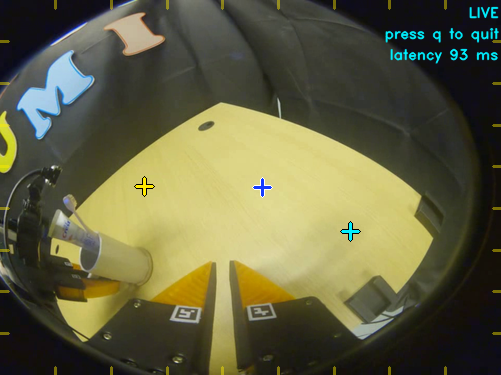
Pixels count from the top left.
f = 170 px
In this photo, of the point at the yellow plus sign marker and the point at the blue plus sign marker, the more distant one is the point at the yellow plus sign marker.
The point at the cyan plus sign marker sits 19.9 cm from the camera.
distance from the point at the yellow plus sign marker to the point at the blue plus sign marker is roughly 30.5 cm
